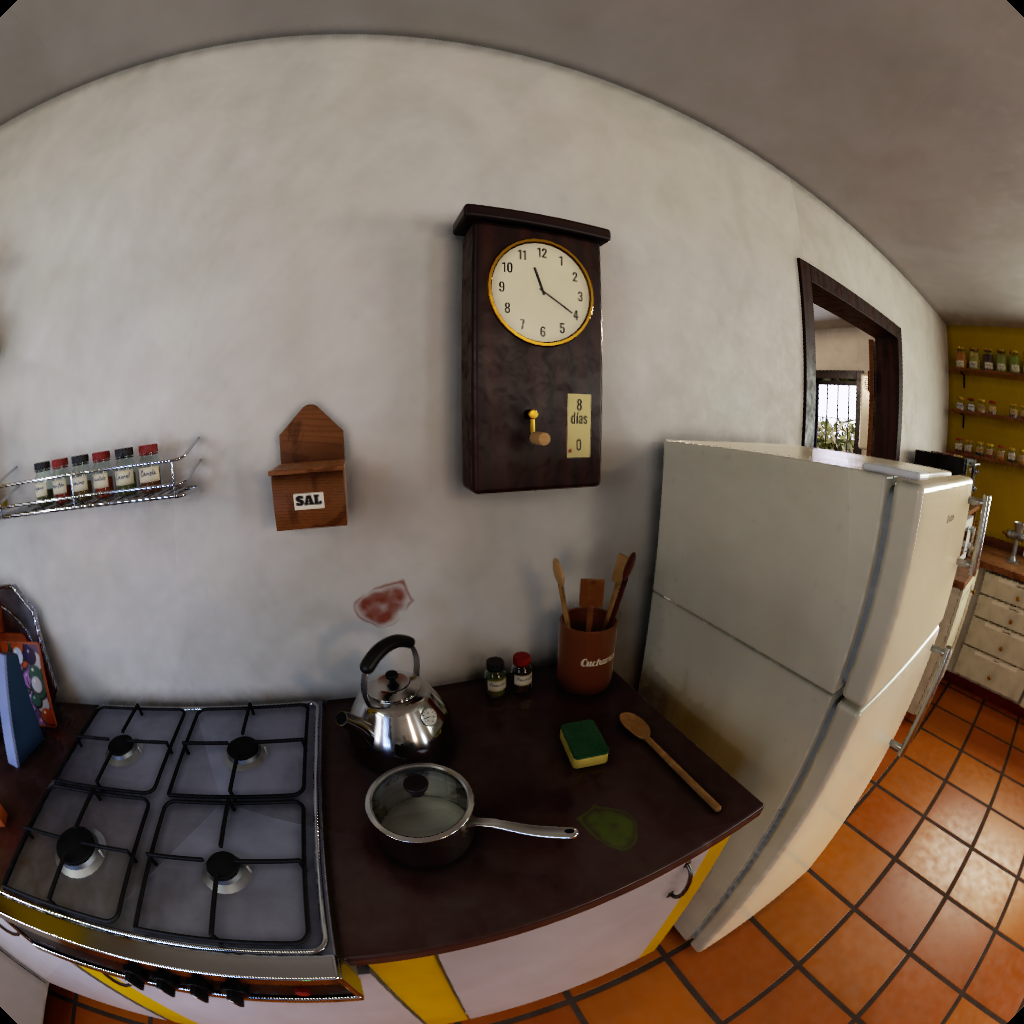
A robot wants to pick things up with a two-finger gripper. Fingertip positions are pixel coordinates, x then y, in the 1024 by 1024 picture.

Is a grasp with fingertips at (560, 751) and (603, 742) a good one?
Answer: Yes

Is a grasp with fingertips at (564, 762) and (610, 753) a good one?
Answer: Yes

